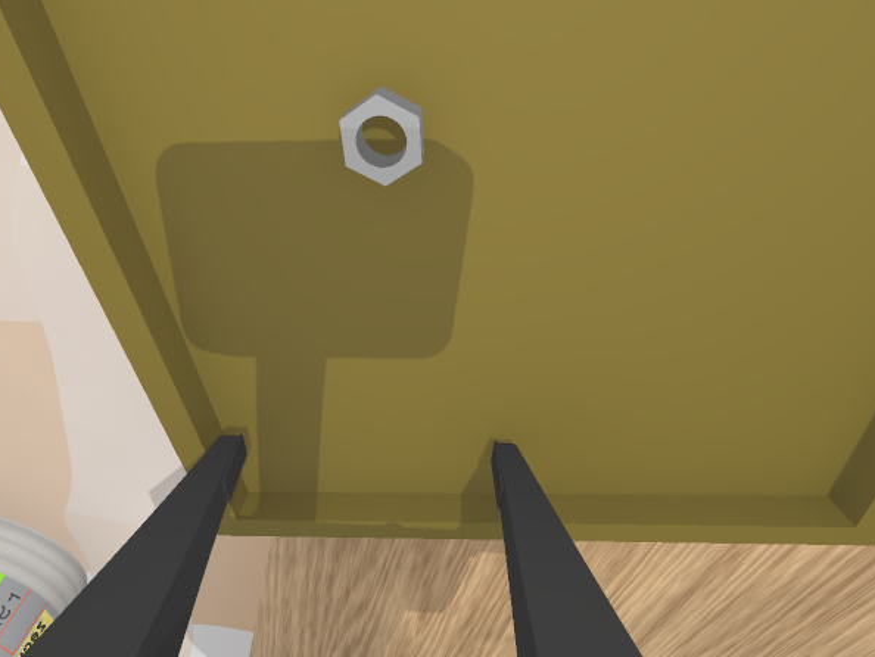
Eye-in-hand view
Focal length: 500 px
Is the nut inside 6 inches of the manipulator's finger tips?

yes

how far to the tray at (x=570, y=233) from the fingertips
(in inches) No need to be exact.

about 3 inches

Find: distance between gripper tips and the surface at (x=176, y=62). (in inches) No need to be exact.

about 4 inches

